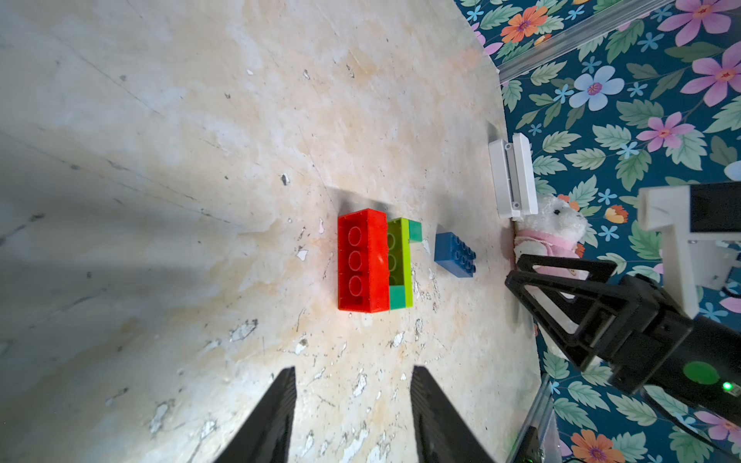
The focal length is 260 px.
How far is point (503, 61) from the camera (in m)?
0.683
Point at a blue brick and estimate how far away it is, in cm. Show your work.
Position in the image: (454, 254)
Endpoints: (445, 268), (463, 242)
Span in pixels = √((463 − 445)² + (268 − 242)²) = 32 px
Physical span ≈ 3.5 cm
Distance = focal length × physical span / span in pixels = 260 × 3.5 / 32 = 28.4 cm
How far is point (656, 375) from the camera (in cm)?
17.6
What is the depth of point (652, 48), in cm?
53.4
